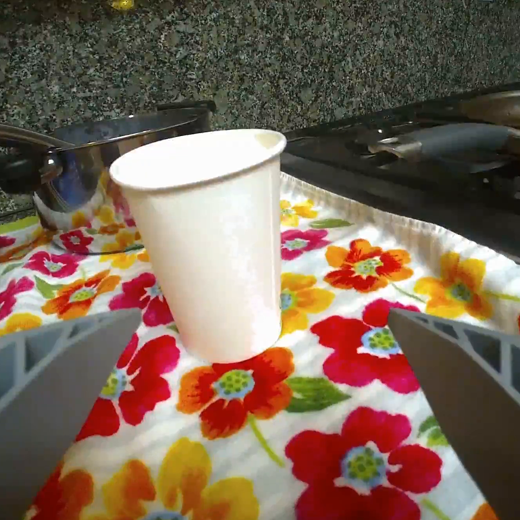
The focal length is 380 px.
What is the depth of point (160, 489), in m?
0.126
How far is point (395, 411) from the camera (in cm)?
15.0
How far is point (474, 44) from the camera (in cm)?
89.2
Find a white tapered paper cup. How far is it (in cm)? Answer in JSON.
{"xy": [202, 194], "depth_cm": 14.9}
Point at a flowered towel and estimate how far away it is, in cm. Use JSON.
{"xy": [296, 470], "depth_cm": 13.1}
